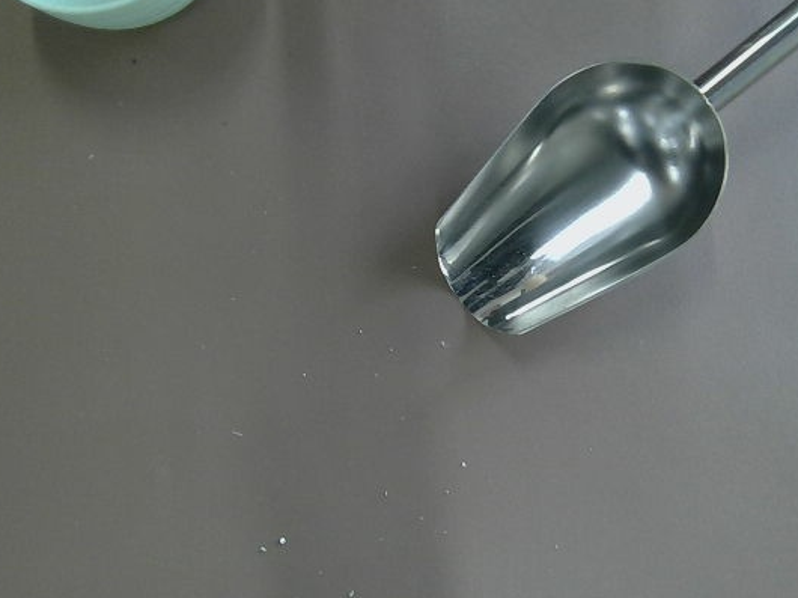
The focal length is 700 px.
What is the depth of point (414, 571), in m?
0.357
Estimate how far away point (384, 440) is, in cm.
36.3
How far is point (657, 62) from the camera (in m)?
0.366
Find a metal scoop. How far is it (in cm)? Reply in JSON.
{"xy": [587, 198], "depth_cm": 33.7}
